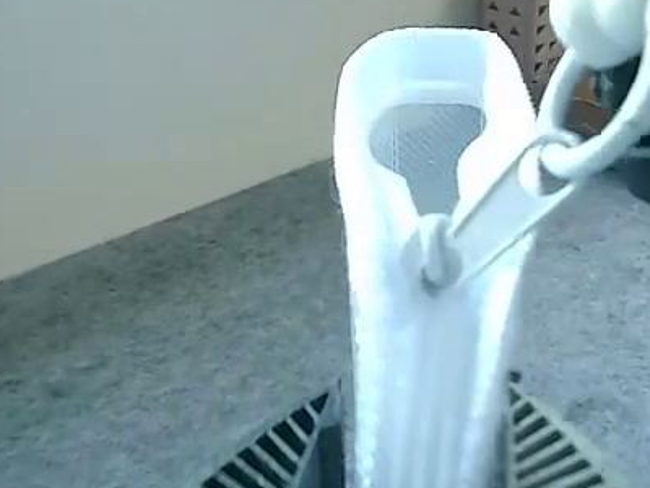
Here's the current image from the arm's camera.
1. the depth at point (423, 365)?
about 115 mm
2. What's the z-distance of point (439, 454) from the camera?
about 113 mm
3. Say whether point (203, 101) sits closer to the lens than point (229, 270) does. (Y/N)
N
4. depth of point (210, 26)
about 578 mm
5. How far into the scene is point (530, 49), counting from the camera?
about 712 mm
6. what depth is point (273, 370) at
about 417 mm
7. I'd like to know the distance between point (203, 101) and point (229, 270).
about 154 mm
